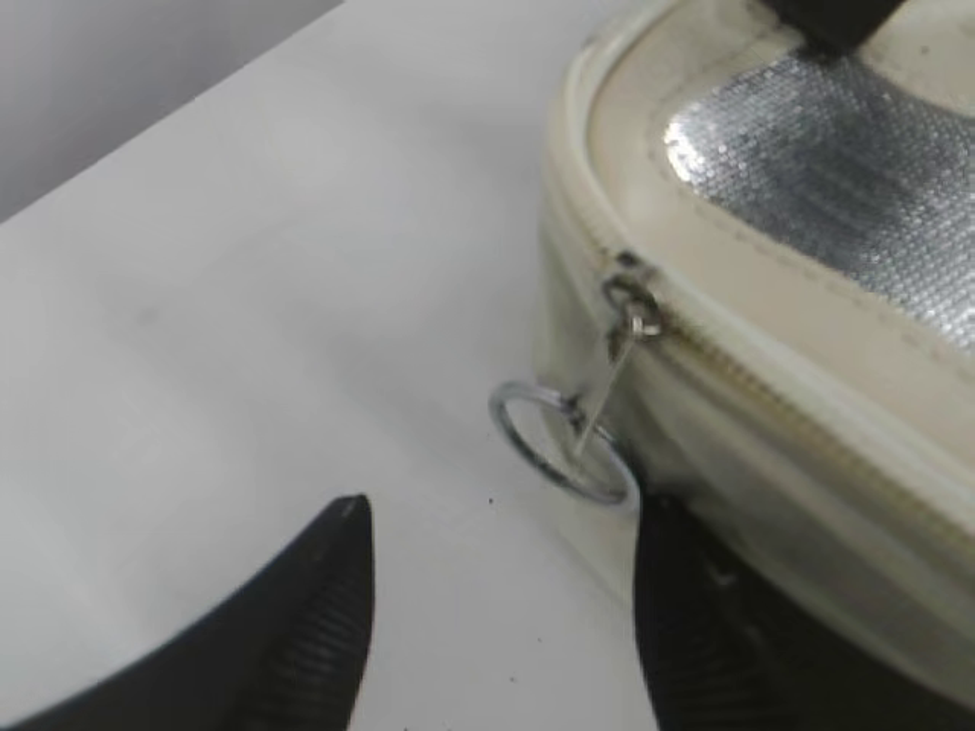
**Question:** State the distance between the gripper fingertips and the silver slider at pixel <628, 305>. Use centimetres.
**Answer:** 5.0 cm

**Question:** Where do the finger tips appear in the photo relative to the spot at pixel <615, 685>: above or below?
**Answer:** above

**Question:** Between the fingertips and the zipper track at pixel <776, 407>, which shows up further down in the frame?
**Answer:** the fingertips

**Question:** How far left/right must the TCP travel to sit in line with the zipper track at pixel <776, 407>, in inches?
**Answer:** 1.2 in right

